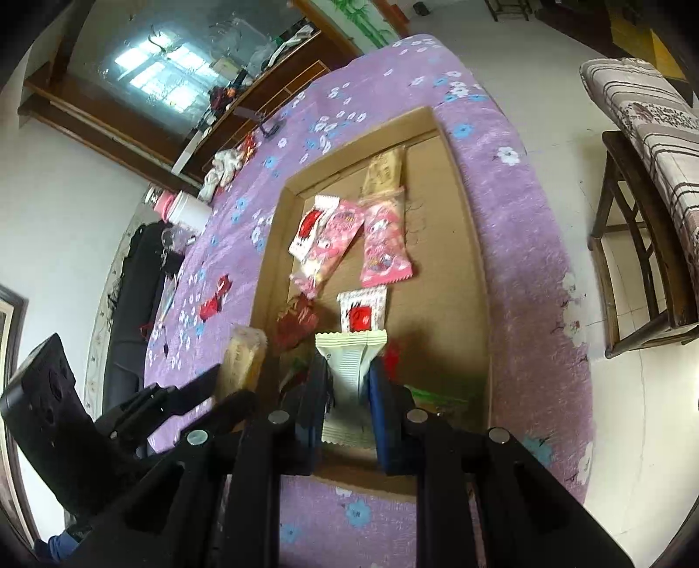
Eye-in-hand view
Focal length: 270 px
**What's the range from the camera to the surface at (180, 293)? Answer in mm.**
557 mm

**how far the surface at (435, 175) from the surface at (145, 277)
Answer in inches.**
65.3 in

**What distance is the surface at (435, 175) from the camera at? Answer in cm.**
21.3 cm

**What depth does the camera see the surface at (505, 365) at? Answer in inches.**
5.2 in

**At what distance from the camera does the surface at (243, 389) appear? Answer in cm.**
15.0 cm

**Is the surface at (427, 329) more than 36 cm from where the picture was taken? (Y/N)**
N

